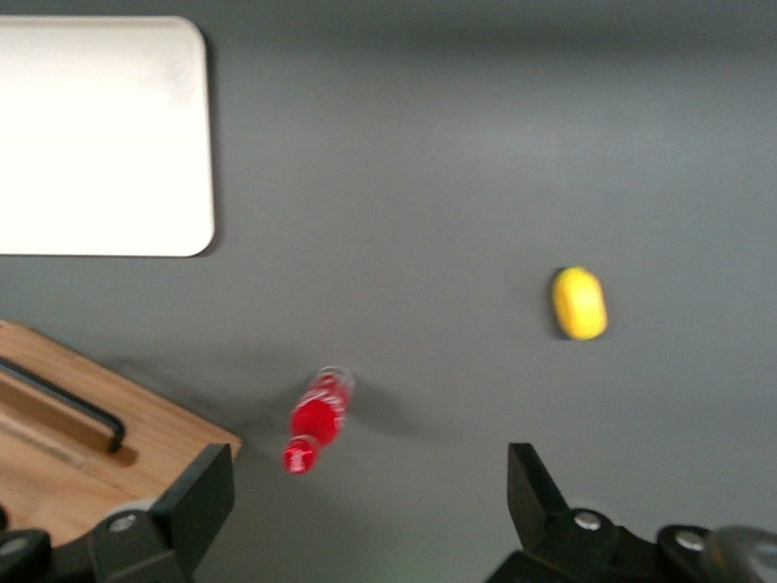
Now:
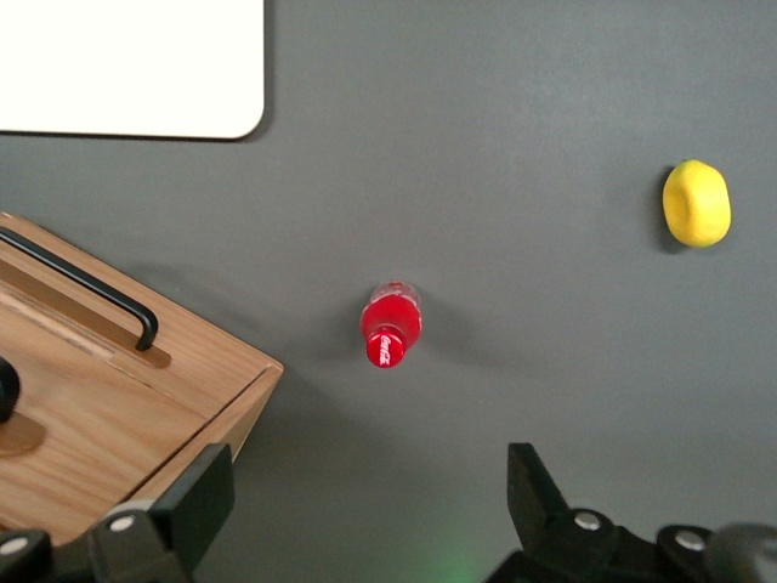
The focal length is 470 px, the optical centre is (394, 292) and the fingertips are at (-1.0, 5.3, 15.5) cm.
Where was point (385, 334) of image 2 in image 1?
[298, 447]
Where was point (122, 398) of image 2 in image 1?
[93, 504]
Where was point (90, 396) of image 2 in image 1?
[67, 507]
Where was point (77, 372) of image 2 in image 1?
[57, 484]
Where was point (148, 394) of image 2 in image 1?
[116, 495]
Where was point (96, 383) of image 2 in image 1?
[72, 492]
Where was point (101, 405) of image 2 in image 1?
[75, 514]
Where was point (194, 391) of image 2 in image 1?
[157, 485]
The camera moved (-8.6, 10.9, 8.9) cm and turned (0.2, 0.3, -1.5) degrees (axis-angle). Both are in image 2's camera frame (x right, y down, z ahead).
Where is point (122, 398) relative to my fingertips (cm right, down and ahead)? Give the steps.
In image 1: (93, 504)
Lens distortion: small
With the camera's turn undone = (93, 504) rotated by (-0.2, -0.3, 1.5) degrees = (84, 499)
Disparity in y = 499 - 398 = 101 px
Pixels from centre = 499 - 292 = 207 px
Depth = (focal length * move down - pixels from centre * move ahead) / disparity = (470 * 10.9 - 207 * 8.9) / 101 = (5123 - 1842.3) / 101 = 3280.7 / 101 = 32.5 cm
Right of the camera ≈ -19.1 cm
Down from the camera ≈ 7.5 cm
From the fingertips = (right, down, depth) - fingertips = (-19.1, 7.5, 32.5) - (-1.0, 5.3, 15.5) = (-18.1, 2.2, 17.0) cm
Is that point where the fingertips would close? no
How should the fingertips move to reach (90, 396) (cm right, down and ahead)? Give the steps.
In image 1: (67, 507)
Lens distortion: small
With the camera's turn undone = (67, 507) rotated by (-0.2, -0.3, 1.5) degrees = (57, 501)
Disparity in y = 501 - 396 = 105 px
Pixels from centre = 501 - 292 = 209 px
Depth = (focal length * move down - pixels from centre * move ahead) / disparity = (470 * 10.9 - 209 * 8.9) / 105 = (5123 - 1860.1) / 105 = 3262.9 / 105 = 31.1 cm
Right of the camera ≈ -20.4 cm
Down from the camera ≈ 7.0 cm
From the fingertips = (right, down, depth) - fingertips = (-20.4, 7.0, 31.1) - (-1.0, 5.3, 15.5) = (-19.4, 1.7, 15.6) cm
Is that point where the fingertips would close? no
